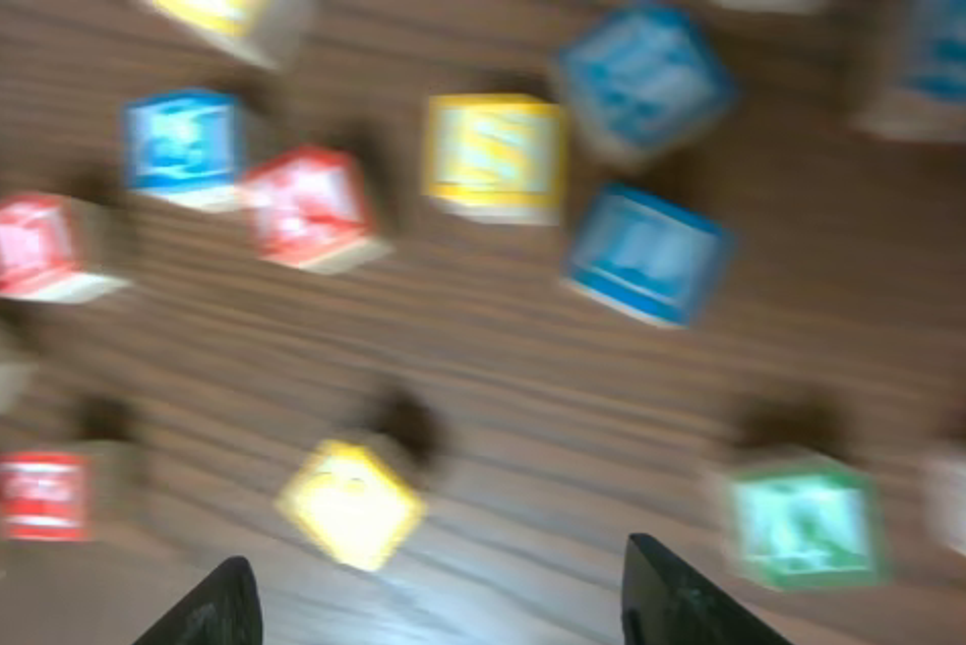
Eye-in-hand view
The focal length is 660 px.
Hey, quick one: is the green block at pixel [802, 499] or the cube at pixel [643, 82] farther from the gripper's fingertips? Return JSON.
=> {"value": "cube"}
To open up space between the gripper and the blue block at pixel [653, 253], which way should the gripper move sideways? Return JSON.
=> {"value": "left"}
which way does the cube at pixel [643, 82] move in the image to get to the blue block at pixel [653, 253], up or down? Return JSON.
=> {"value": "down"}
